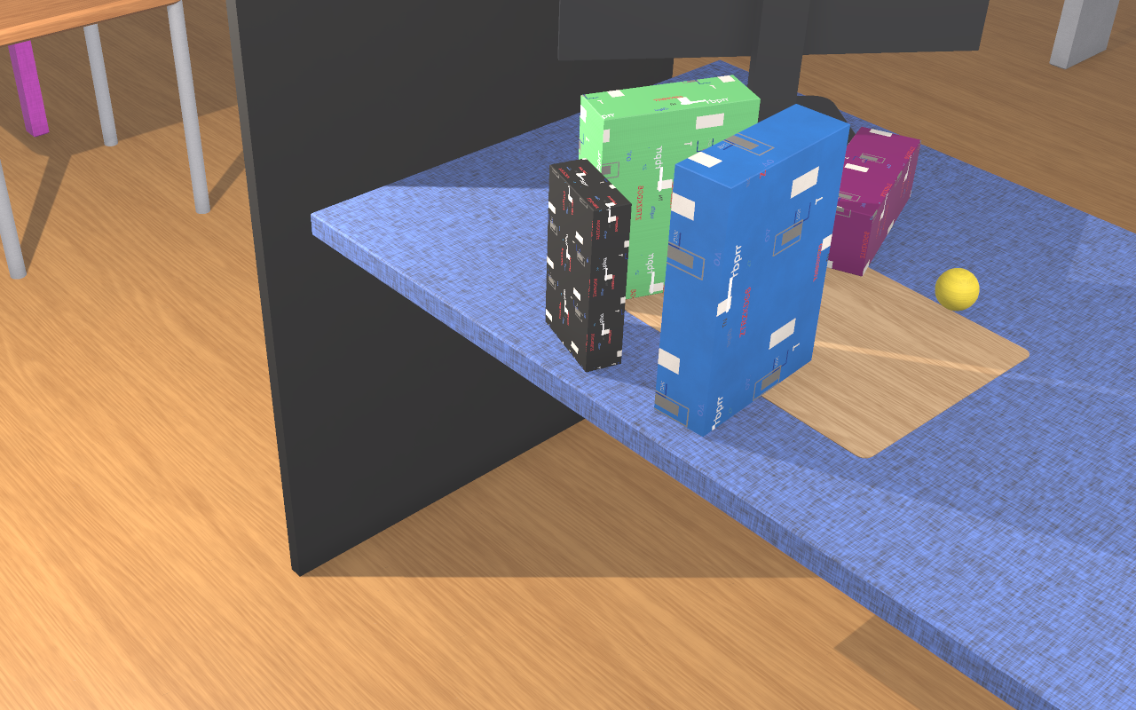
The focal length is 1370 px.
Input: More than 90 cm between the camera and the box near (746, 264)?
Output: yes
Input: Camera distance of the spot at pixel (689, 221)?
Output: about 109 cm
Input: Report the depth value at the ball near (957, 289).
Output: about 134 cm
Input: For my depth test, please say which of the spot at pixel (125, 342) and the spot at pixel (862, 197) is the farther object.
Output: the spot at pixel (125, 342)
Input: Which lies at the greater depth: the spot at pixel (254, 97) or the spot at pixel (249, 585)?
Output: the spot at pixel (249, 585)
